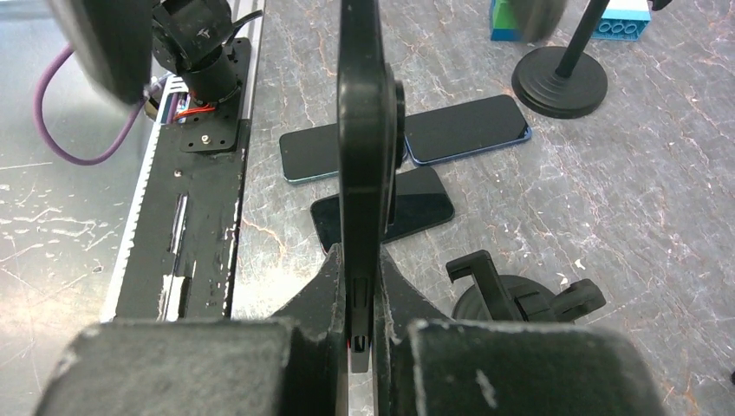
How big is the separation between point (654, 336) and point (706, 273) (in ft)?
0.292

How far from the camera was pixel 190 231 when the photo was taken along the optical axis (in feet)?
1.358

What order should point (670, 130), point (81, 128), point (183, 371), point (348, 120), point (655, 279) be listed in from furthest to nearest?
point (81, 128), point (670, 130), point (655, 279), point (348, 120), point (183, 371)

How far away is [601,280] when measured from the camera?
0.364 m

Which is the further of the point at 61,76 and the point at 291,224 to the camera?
the point at 61,76

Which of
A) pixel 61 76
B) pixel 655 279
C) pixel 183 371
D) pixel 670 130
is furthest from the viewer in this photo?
pixel 61 76

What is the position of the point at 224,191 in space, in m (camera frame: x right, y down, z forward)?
(-0.165, -0.020, 0.436)

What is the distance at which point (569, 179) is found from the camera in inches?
16.35

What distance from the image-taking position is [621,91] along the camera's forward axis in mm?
467

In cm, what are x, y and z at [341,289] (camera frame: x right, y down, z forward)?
(-0.6, 2.1, 9.8)

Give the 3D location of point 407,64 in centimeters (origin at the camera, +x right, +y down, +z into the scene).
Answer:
(5.8, -19.8, 51.1)

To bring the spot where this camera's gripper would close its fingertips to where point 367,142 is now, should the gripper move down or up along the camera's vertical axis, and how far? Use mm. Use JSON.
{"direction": "up", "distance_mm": 28}

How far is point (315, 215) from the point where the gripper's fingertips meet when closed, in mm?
264

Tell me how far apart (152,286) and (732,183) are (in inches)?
24.64

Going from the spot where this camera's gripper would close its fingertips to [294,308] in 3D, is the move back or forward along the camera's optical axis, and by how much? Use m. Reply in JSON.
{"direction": "back", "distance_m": 0.066}

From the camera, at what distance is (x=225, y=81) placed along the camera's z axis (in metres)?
0.471

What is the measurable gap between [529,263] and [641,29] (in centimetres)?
37.1

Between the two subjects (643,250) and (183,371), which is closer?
(183,371)

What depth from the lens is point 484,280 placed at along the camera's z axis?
0.186 m

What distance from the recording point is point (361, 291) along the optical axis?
0.097 metres

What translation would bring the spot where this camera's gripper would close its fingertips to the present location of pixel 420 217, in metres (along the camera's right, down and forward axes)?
(0.060, -0.008, 0.251)

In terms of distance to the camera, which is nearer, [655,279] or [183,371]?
[183,371]

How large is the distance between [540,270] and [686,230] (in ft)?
0.525

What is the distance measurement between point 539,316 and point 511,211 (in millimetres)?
244

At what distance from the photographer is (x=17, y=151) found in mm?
483

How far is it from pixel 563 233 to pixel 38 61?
76.2cm

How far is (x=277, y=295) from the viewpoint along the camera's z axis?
0.378 m
